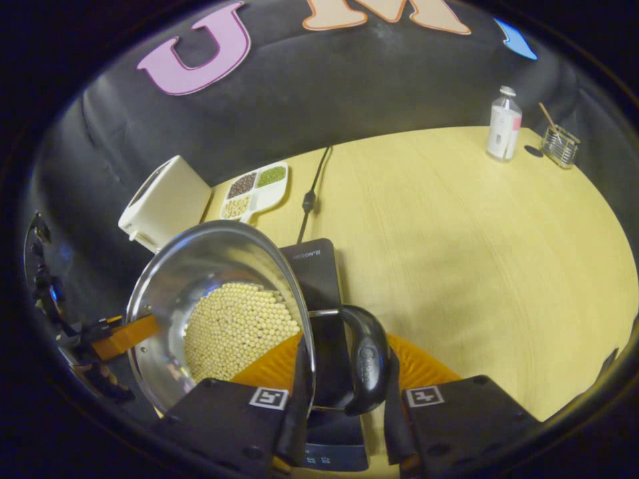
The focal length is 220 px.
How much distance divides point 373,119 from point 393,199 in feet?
0.843

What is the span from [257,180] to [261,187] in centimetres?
3.9

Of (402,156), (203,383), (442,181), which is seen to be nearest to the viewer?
(203,383)

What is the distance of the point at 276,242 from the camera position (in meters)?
0.343

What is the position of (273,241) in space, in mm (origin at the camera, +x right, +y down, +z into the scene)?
(-77, 3, 348)

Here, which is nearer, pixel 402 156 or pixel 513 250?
pixel 513 250

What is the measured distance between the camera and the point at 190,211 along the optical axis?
40.9cm

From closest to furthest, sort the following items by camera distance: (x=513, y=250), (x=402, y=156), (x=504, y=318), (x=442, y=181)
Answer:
(x=504, y=318) < (x=513, y=250) < (x=442, y=181) < (x=402, y=156)

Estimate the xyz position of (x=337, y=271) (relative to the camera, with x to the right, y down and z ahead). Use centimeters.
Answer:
(1.8, 3.8, 22.0)

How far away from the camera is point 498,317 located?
167 mm

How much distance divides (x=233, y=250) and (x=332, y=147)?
39.7 cm

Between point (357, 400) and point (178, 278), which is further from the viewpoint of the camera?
point (178, 278)

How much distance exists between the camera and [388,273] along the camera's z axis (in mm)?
255

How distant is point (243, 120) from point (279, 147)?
0.121m

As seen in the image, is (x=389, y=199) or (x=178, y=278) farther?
(x=389, y=199)

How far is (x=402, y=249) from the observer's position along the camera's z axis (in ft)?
0.876

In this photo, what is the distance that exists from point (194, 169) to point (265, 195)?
0.253 m

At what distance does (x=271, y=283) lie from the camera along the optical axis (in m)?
0.205

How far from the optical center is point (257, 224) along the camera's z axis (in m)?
0.383

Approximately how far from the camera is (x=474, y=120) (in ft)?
1.187

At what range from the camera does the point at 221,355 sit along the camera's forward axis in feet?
0.602

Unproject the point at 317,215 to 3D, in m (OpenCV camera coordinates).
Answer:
(-0.003, -0.046, 0.355)

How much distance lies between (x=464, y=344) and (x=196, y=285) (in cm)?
32.8
